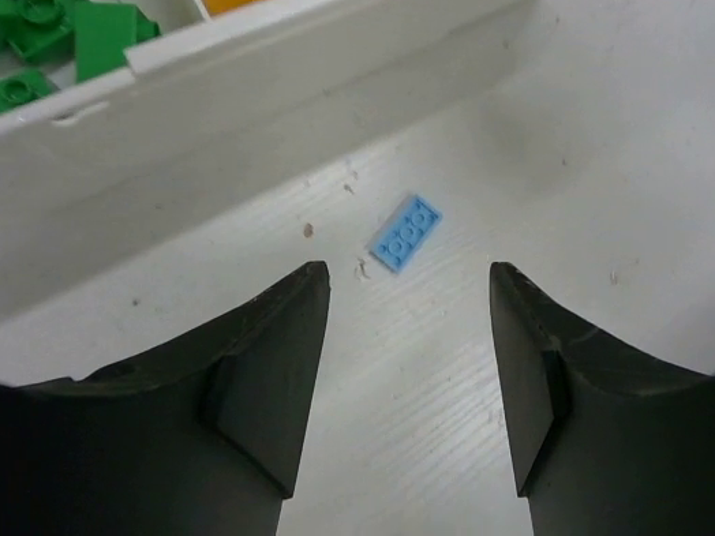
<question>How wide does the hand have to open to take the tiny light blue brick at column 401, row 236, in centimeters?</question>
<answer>1.7 cm</answer>
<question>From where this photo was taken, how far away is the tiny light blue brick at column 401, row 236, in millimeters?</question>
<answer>227 mm</answer>
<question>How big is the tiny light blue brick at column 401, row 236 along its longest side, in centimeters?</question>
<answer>3.3 cm</answer>
